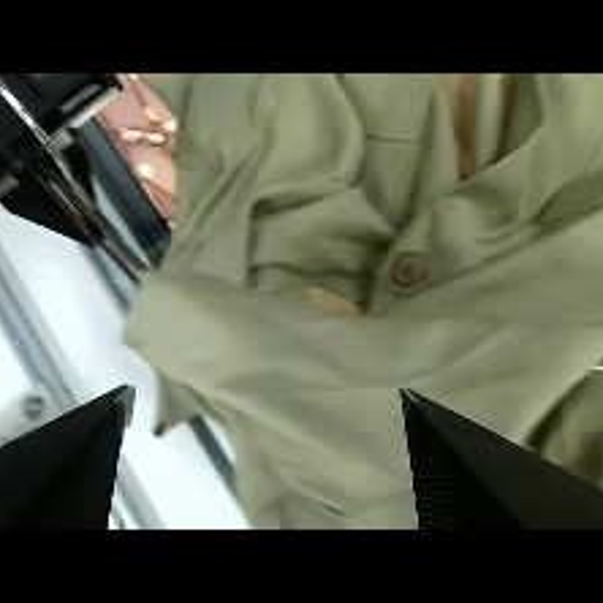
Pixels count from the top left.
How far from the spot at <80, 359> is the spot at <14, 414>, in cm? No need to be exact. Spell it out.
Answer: eight centimetres
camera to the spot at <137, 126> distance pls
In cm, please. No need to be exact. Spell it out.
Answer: fifty-five centimetres
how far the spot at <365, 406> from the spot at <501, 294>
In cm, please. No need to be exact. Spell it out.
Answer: thirteen centimetres
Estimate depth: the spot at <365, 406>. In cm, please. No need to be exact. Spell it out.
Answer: forty-three centimetres
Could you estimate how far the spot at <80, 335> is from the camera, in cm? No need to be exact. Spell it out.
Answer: fifty-five centimetres
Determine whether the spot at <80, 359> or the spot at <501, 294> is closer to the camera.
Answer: the spot at <501, 294>
